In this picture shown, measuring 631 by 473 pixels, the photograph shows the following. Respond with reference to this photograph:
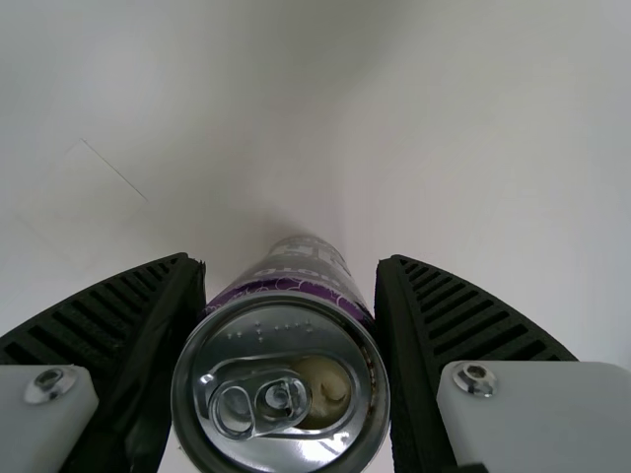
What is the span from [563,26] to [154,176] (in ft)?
0.873

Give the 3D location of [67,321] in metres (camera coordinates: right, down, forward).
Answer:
(-0.056, 0.021, 0.086)

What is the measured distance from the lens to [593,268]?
9.90 inches

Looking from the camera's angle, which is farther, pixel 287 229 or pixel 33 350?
pixel 287 229

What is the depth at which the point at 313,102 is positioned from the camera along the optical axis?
0.230 m

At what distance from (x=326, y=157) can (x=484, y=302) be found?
0.520ft

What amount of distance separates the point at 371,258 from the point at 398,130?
0.081 metres

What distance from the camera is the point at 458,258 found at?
0.806ft

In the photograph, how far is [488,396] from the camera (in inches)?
2.52

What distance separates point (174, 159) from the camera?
0.750 feet

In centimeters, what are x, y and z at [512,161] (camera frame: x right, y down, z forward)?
(12.4, -4.4, 24.1)

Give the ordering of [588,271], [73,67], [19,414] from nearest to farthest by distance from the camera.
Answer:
[19,414], [73,67], [588,271]

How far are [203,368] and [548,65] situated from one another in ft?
0.856

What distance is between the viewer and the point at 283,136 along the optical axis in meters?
0.231

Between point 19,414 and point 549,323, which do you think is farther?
point 549,323

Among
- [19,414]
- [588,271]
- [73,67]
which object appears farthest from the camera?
[588,271]

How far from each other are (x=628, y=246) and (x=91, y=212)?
342 millimetres

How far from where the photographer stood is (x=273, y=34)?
225mm

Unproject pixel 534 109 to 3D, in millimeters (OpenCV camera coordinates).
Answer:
(137, -76, 239)

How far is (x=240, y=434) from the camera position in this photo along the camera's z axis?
0.094m

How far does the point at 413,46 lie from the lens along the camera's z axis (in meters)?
0.231

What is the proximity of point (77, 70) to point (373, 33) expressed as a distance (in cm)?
17.4

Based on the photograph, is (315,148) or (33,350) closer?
(33,350)
